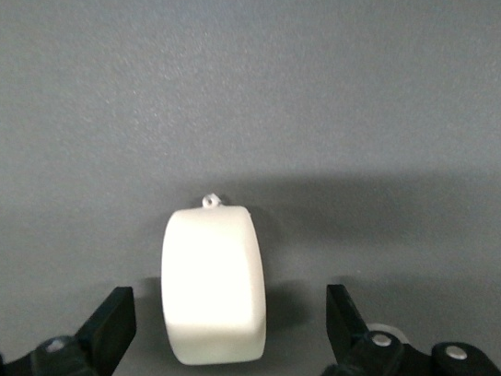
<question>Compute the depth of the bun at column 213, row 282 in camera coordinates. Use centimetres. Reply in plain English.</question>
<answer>The bun at column 213, row 282 is at a depth of 12.5 cm.</answer>
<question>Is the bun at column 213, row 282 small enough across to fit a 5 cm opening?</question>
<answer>Yes</answer>
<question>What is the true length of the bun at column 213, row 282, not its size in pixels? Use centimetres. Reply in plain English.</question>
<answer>At its longest, the bun at column 213, row 282 measures roughly 6.5 cm.</answer>
